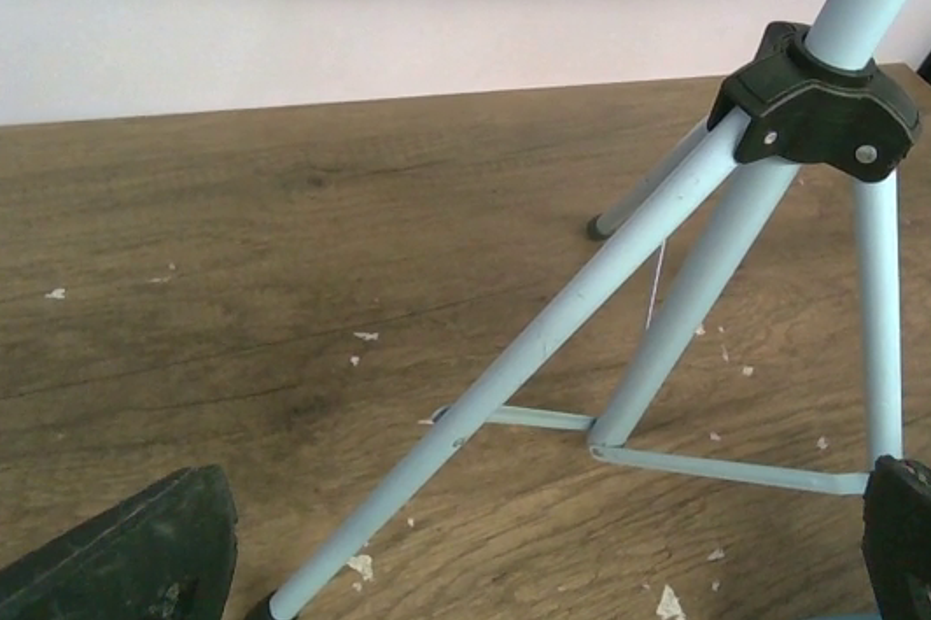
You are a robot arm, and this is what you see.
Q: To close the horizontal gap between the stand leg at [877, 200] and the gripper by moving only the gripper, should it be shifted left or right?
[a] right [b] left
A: [a] right
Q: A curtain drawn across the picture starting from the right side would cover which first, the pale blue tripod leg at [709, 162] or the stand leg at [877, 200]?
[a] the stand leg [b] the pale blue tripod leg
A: [a] the stand leg
